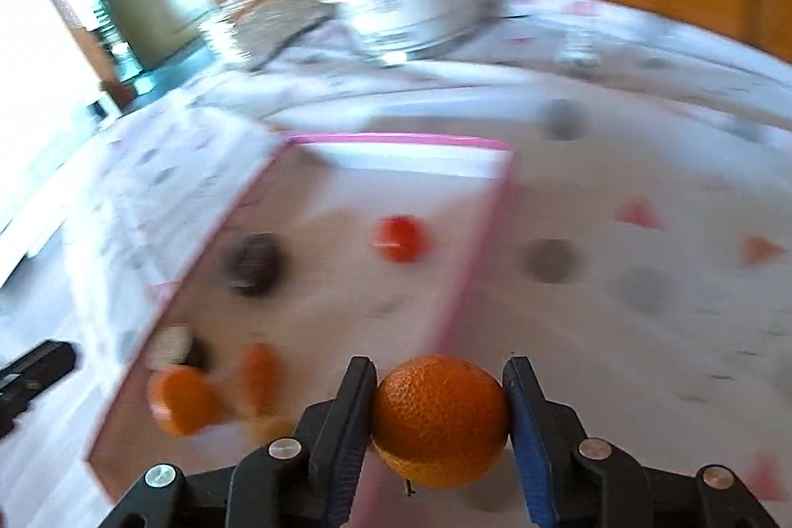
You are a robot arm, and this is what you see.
Q: In a depth visualization where nearer surfaces are drawn brighter, which would appear brighter, the dark round fruit located at x=253, y=266 or the orange located at x=441, y=413? Answer in JSON.
A: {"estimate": "the orange"}
Q: With pixel rows counted downward from the top edge, which has the larger row number, the red tomato located at x=399, y=238 or the orange located at x=441, y=413? Answer in JSON.
A: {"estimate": "the orange"}
Q: If the arm picks up objects in order from the left of the image to the right, which does it grab first, the dark round fruit located at x=253, y=266 or the red tomato located at x=399, y=238? Answer in JSON.
A: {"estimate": "the dark round fruit"}
Q: From the camera's view, which of right or left makes the statement 'the dark round fruit located at x=253, y=266 lies to the ___ of the orange located at x=441, y=413' true? Answer in JSON.
A: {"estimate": "left"}
